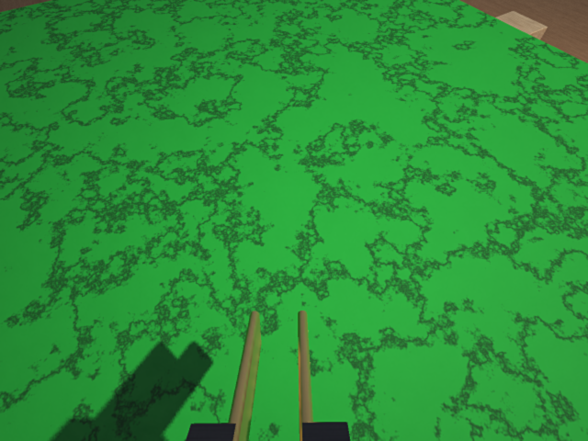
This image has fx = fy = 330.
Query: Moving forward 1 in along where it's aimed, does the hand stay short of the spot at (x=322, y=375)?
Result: yes
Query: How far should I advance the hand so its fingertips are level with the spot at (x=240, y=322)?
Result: Around 3.0 in forward.
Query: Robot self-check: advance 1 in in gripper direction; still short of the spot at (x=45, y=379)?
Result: yes
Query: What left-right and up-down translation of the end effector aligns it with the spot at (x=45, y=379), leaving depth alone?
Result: Adjust 7.0 in left and 3.3 in down.
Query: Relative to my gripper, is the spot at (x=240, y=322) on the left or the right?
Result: Left, judging by the image.
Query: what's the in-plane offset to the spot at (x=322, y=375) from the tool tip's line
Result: The offset is 1.2 in right and 3.1 in down.
